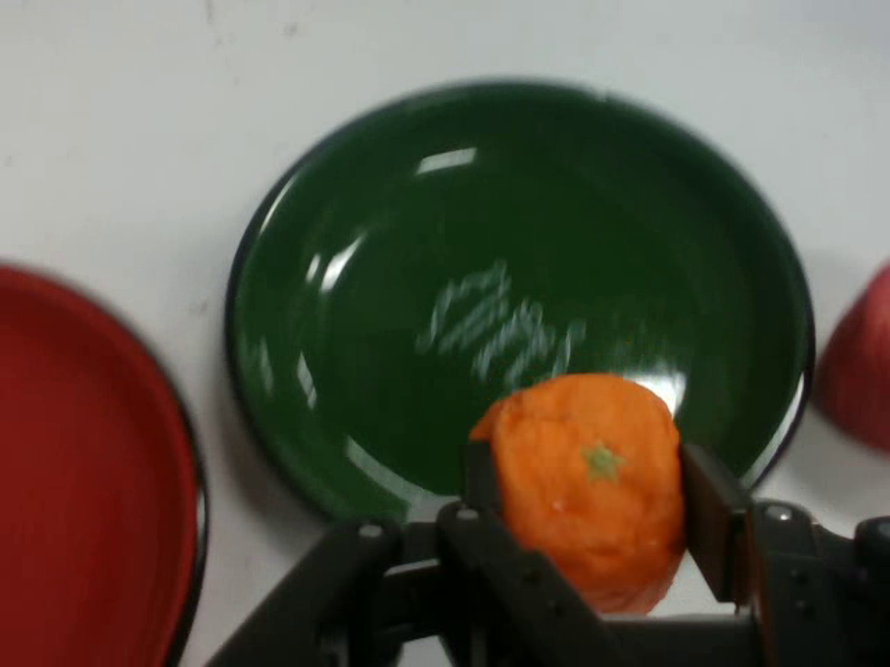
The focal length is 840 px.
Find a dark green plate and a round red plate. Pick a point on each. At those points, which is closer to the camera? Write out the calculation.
Dark green plate: at (480, 242), depth ≈ 35.8 cm
Round red plate: at (103, 527), depth ≈ 30.8 cm
Comparison: 30.8 < 35.8
Answer: round red plate
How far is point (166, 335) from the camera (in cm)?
34.9
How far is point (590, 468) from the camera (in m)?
0.166
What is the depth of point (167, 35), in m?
0.416
